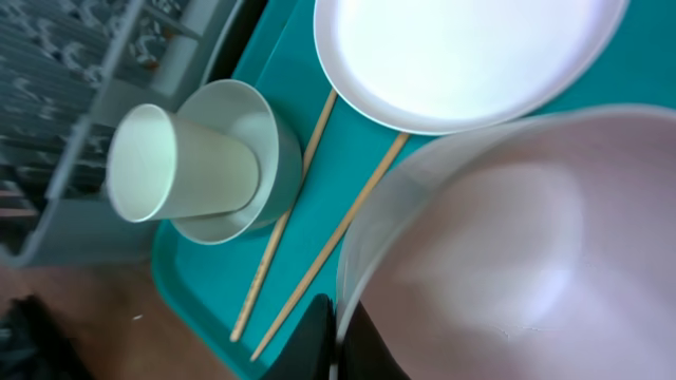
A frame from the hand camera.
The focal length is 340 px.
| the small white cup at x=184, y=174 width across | 7 cm. |
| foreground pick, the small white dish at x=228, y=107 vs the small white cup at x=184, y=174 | The small white cup. |
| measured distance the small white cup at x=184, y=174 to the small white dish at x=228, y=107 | 8 cm. |
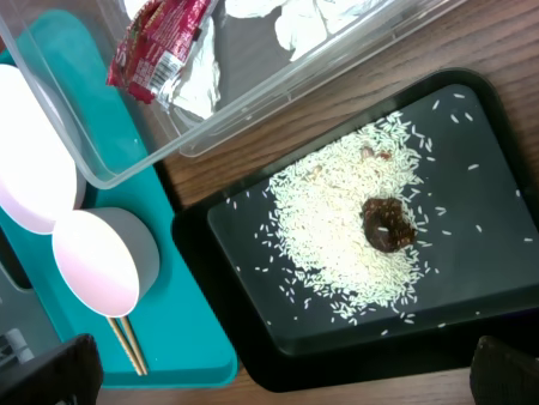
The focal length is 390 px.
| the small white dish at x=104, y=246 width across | 12 cm. |
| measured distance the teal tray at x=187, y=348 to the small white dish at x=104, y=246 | 15 cm. |
